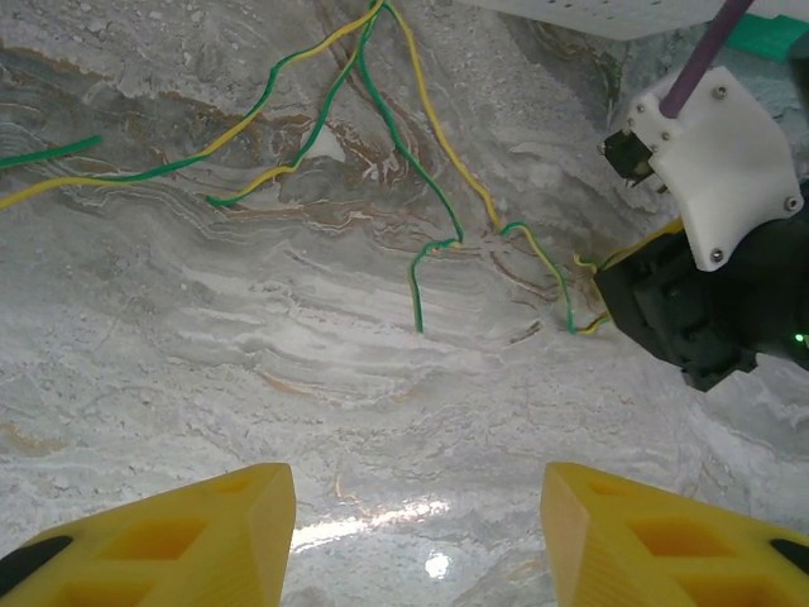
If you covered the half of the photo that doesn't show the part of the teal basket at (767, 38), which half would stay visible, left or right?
Right.
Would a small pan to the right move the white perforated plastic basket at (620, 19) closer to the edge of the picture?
No.
